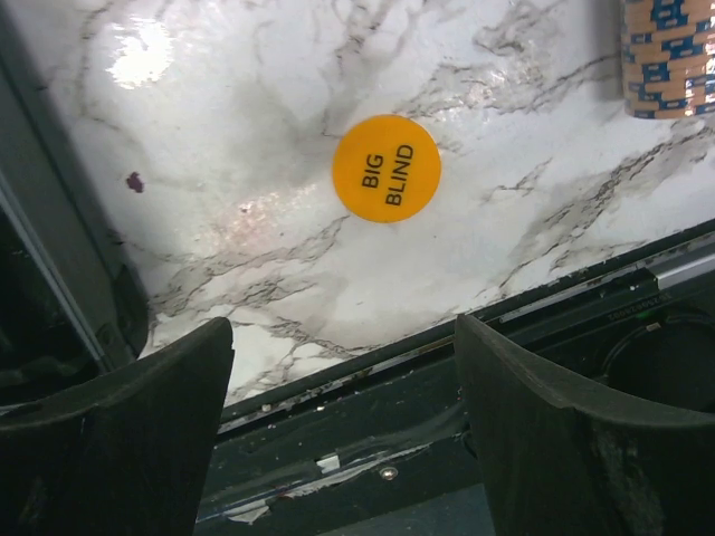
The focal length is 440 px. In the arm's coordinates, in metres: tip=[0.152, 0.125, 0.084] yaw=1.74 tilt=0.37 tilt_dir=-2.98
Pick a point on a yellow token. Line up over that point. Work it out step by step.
Yellow token: pixel (385, 162)
Where the gripper would land: (348, 237)
Error right in the picture ≈ 0.017 m
Error up in the picture ≈ 0.037 m
Picture right, in the arm's axes = (cos(yaw), sin(yaw)) = (cos(1.74), sin(1.74)) = (-0.168, 0.986)
Picture up, in the arm's axes = (-sin(yaw), cos(yaw)) = (-0.986, -0.168)
Move = error right · picture right + error up · picture up = 0.017 · (-0.168, 0.986) + 0.037 · (-0.986, -0.168) = (-0.039, 0.011) m
New position = tip + move = (0.152, 0.125) + (-0.039, 0.011) = (0.113, 0.136) m
Length of the move = √((-0.039)² + 0.011²) = 0.041 m
Lined up already (within 0.02 m)? 0.041 ≥ 0.02, so no
